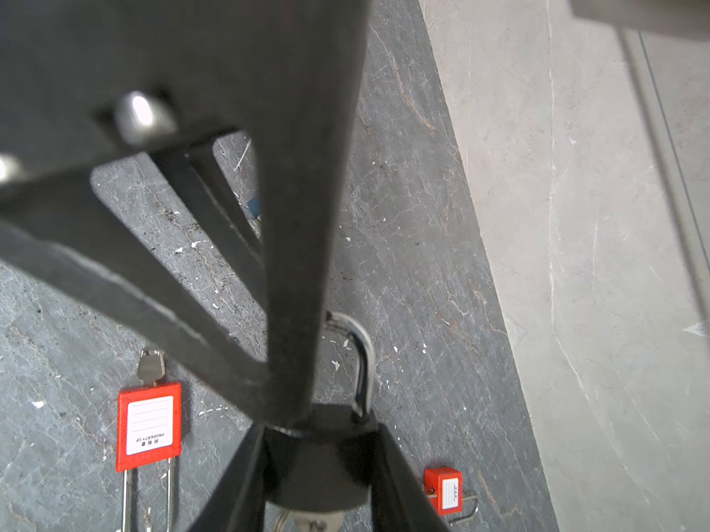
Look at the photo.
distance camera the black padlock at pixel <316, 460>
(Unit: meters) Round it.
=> 0.08
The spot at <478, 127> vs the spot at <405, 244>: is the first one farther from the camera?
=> yes
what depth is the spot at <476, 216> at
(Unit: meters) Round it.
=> 0.55
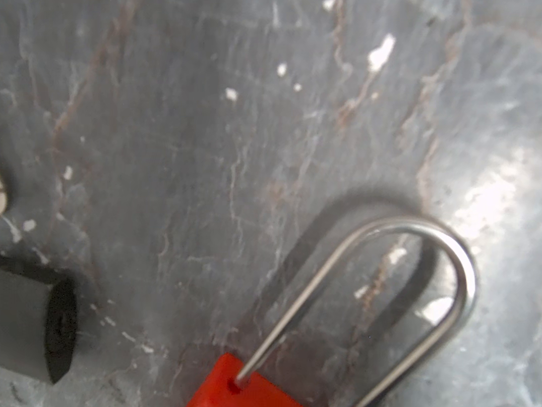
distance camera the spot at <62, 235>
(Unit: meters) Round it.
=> 0.09
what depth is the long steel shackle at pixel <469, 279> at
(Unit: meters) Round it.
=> 0.08
